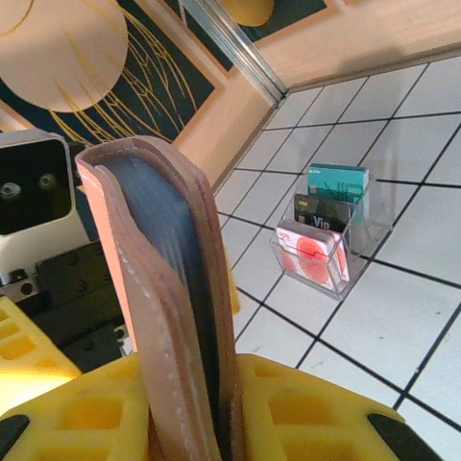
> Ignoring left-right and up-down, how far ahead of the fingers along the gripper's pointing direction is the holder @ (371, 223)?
About 28.3 centimeters along the axis.
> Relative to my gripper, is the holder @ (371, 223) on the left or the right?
It's right for the holder @ (371, 223).
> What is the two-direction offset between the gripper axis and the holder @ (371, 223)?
Go 18.6 centimeters to the right and 8.9 centimeters down.
